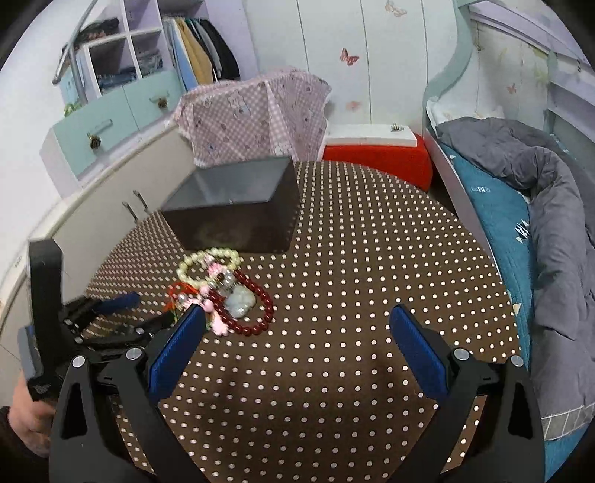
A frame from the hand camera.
How far away from the viewer does the box at (238,196) sit? Answer in centimetres. Reply in plain English.
20.6 cm from the camera.
Which one is closer up, the pale jade pendant at (241,303) or the point at (225,385)? Reply in plain English.
That's the point at (225,385).
I'm checking: the point at (316,389) further than 7 cm from the camera? Answer yes or no.
yes
Please report the distance between the lens and the point at (380,162). Answer in centimetres. Reply in plain English.
The depth is 122.1 cm.
Depth check: which is nearer the camera, the point at (405,236) or the point at (296,93)? Reply in plain English.
I'd say the point at (405,236).
Camera distance of the point at (283,301)? Answer in centimetres. Reply in plain English.
That's 19.8 cm.
Along the viewing direction, how far away is the point at (278,161)? Answer in centimetres. Reply in plain English.
Looks like 24.8 cm.
